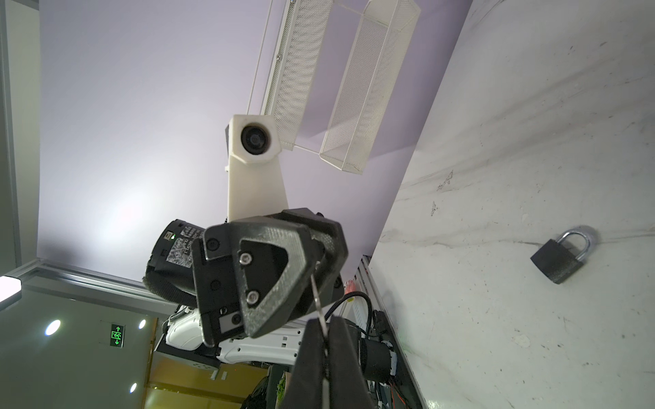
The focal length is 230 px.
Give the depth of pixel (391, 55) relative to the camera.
Depth: 44.5 cm.
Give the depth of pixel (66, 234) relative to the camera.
Depth: 64.8 cm.
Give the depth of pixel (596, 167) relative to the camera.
Depth: 22.4 cm.
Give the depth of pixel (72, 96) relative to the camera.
Depth: 56.0 cm.
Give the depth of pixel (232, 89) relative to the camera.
Depth: 56.7 cm.
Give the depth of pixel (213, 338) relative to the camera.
Depth: 14.2 cm.
